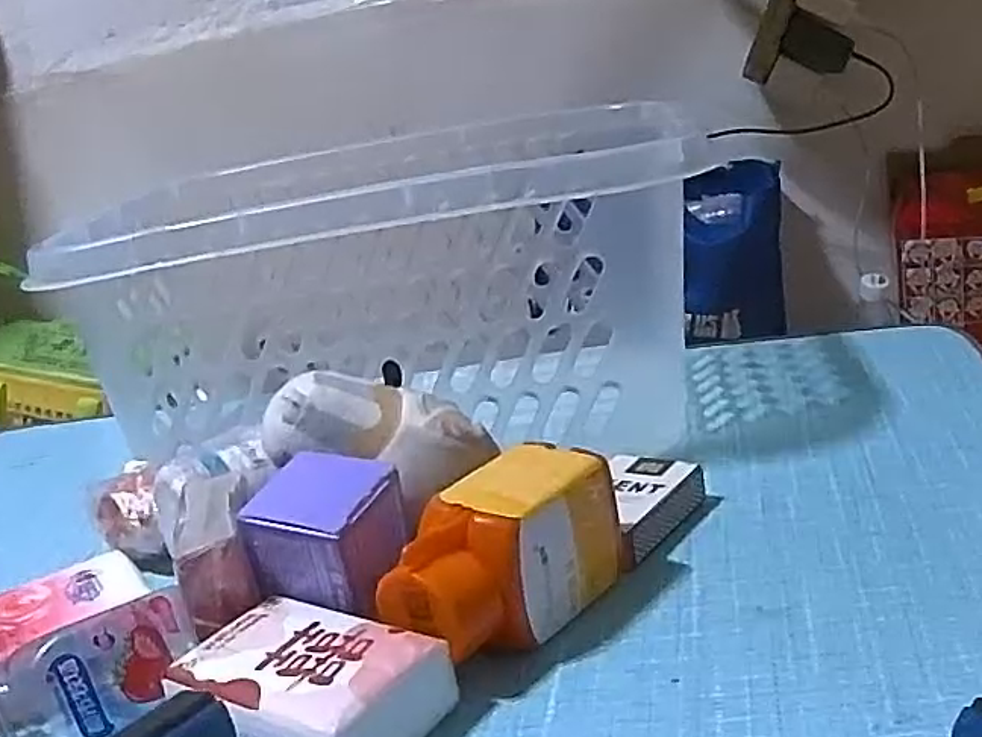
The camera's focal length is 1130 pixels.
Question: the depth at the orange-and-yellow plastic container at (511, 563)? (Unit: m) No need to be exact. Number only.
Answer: 0.32

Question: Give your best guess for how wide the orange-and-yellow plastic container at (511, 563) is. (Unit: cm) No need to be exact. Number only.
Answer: 6

